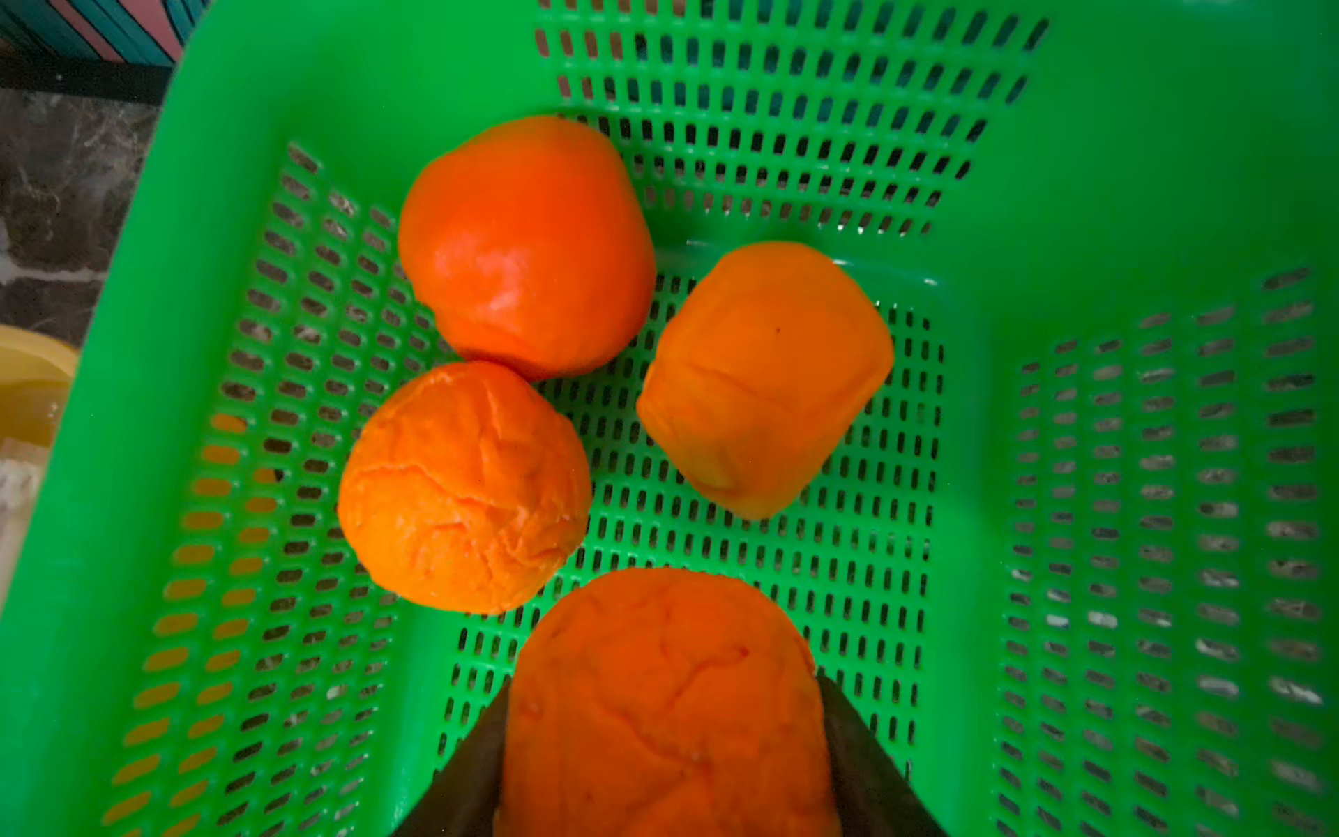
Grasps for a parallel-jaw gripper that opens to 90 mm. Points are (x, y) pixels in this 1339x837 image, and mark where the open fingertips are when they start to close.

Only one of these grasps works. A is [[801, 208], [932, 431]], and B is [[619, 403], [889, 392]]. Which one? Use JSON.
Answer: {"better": "B", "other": "slips"}

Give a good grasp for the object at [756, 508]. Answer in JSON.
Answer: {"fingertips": [[650, 311], [859, 470]]}

